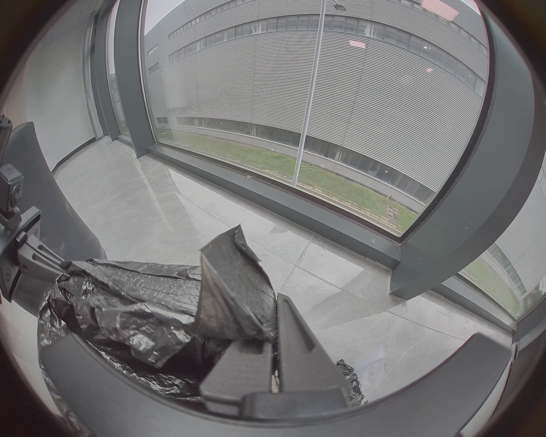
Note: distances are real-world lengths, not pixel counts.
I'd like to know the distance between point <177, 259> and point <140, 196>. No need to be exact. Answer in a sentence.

The straight-line distance between point <177, 259> and point <140, 196> is 0.40 m.

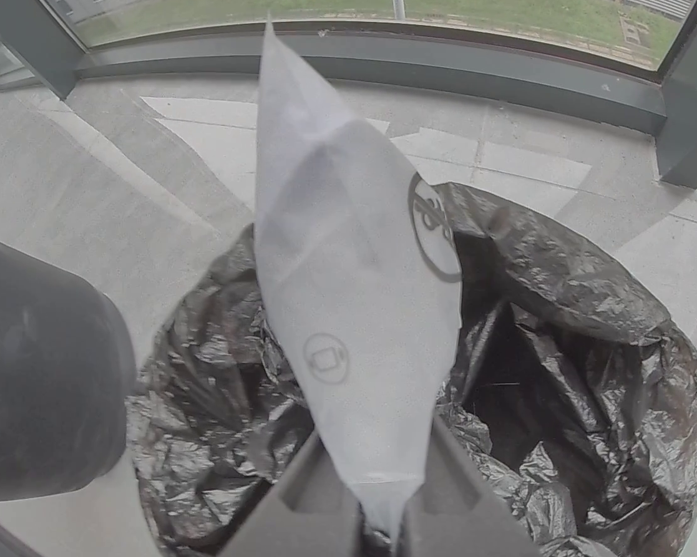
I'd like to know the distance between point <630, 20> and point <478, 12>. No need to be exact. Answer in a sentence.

The straight-line distance between point <630, 20> and point <478, 12> is 0.23 m.

